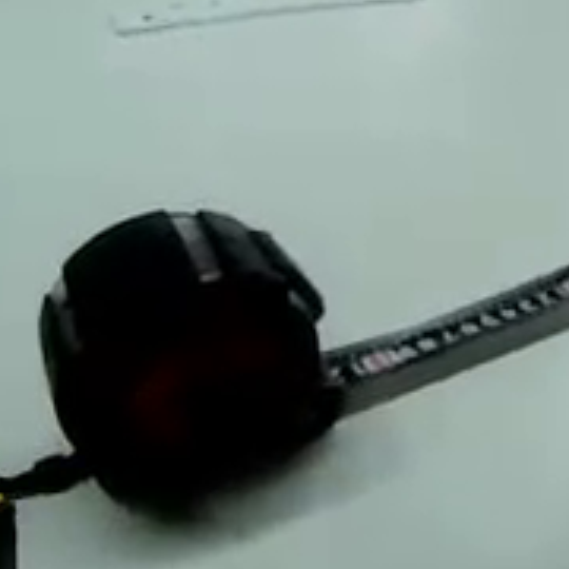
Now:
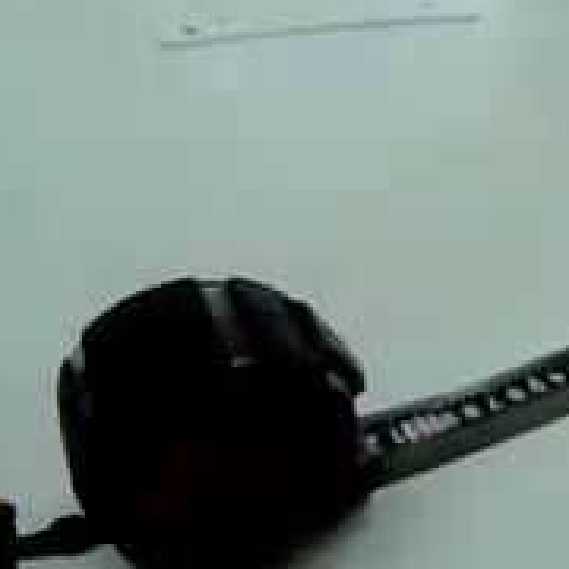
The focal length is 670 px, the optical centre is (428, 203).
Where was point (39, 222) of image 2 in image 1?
[11, 197]
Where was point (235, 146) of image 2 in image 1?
[195, 121]
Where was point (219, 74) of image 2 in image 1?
[178, 56]
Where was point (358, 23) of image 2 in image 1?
[310, 6]
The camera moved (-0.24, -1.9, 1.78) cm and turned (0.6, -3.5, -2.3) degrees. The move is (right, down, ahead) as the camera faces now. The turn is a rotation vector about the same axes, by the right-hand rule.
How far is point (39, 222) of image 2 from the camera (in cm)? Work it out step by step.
In image 1: (11, 197)
Lens distortion: too large to triangulate
Estimated depth ≈ 31.1 cm
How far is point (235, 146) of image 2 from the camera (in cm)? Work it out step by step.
In image 1: (195, 121)
Lens distortion: too large to triangulate
Estimated depth ≈ 39.3 cm
